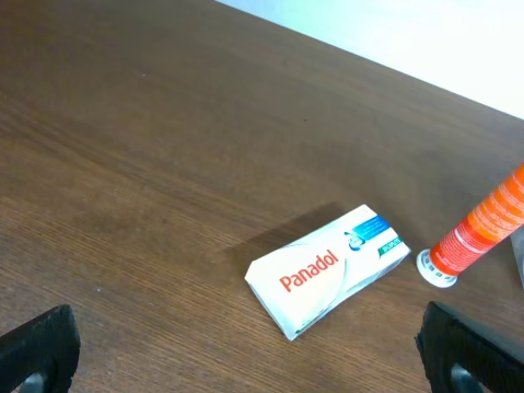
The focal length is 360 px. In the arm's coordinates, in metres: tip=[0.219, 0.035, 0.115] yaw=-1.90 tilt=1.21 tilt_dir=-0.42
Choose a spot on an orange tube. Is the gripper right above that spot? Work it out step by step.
Orange tube: at (505, 206)
Spot straight below the gripper: below the picture
Offset right in the picture ≈ 0.178 m
Offset up in the picture ≈ 0.111 m
Picture right, in the arm's axes = (cos(yaw), sin(yaw)) = (cos(-1.90), sin(-1.90)) = (-0.323, -0.946)
Picture up, in the arm's axes = (-sin(yaw), cos(yaw)) = (0.946, -0.323)
Move = offset right * picture right + offset up * picture up = 0.178 * (-0.323, -0.946) + 0.111 * (0.946, -0.323) = (0.048, -0.204) m
New position = tip + move = (0.219, 0.035) + (0.048, -0.204) = (0.267, -0.169) m
Distance to move = sqrt(0.048^2 + (-0.204)^2) = 0.210 m
Lined up (within 0.02 m)? 0.210 >= 0.02, so no
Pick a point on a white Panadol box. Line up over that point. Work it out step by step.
White Panadol box: at (327, 281)
Spot straight below the gripper: below the picture
Offset right in the picture ≈ 0.076 m
Offset up in the picture ≈ 0.078 m
Picture right, in the arm's axes = (cos(yaw), sin(yaw)) = (cos(-1.90), sin(-1.90)) = (-0.323, -0.946)
Picture up, in the arm's axes = (-sin(yaw), cos(yaw)) = (0.946, -0.323)
Move = offset right * picture right + offset up * picture up = 0.076 * (-0.323, -0.946) + 0.078 * (0.946, -0.323) = (0.049, -0.097) m
New position = tip + move = (0.219, 0.035) + (0.049, -0.097) = (0.268, -0.062) m
Distance to move = sqrt(0.049^2 + (-0.097)^2) = 0.109 m
Lined up already (within 0.02 m)? 0.109 >= 0.02, so no
